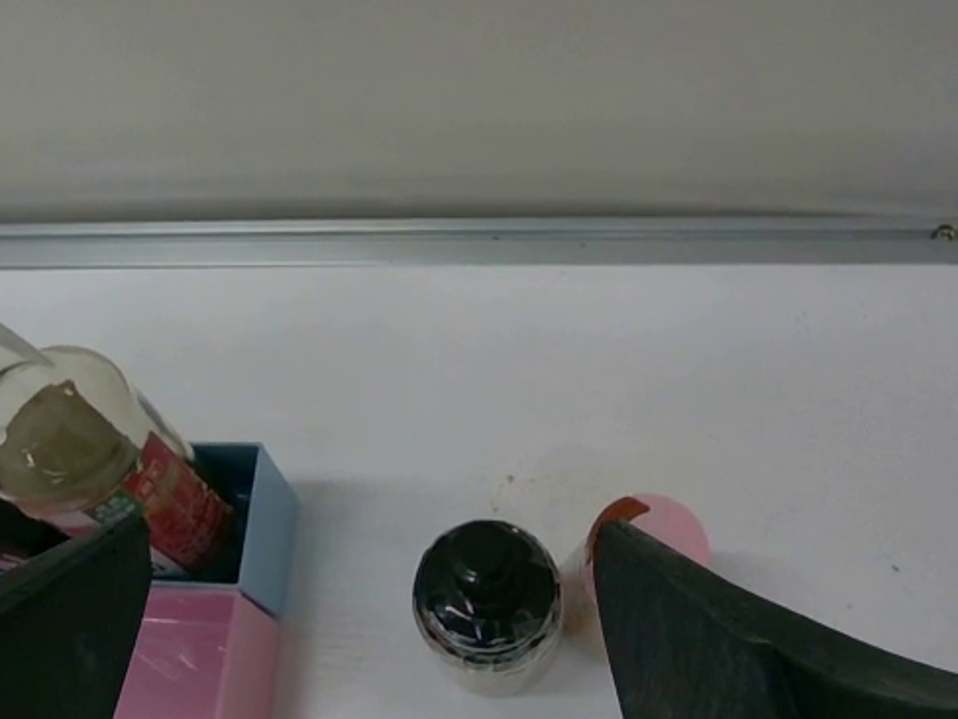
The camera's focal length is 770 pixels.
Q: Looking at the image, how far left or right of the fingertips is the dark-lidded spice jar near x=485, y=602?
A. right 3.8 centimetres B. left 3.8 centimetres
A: A.
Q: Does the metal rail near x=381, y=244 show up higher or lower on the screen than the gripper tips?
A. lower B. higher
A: B.
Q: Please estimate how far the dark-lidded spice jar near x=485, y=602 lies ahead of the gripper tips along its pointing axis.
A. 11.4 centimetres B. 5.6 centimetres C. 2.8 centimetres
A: B.
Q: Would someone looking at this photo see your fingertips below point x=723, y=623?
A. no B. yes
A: A.
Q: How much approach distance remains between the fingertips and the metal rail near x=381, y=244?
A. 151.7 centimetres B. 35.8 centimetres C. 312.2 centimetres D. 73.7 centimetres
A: B.
